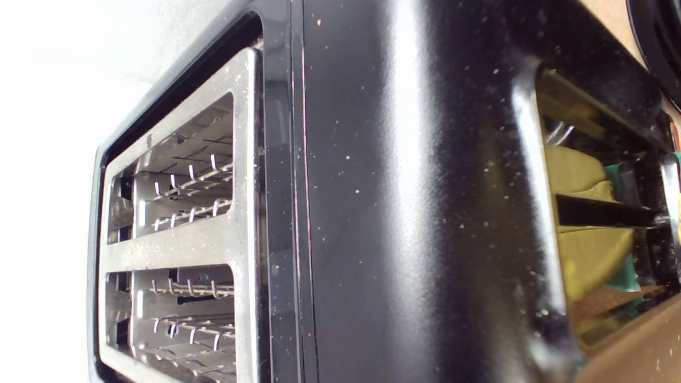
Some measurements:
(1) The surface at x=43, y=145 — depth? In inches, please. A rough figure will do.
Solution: 19
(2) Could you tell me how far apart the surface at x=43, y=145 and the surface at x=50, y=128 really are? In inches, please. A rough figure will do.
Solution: 1
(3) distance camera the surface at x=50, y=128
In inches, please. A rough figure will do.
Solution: 19
